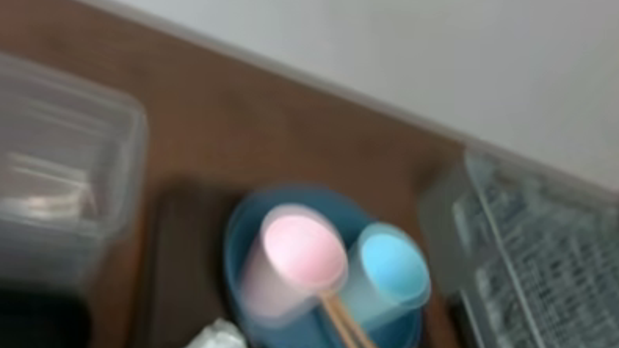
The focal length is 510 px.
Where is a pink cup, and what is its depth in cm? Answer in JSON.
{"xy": [271, 282], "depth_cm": 39.9}
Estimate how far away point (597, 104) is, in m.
0.854
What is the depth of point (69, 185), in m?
0.440
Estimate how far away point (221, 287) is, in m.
0.457
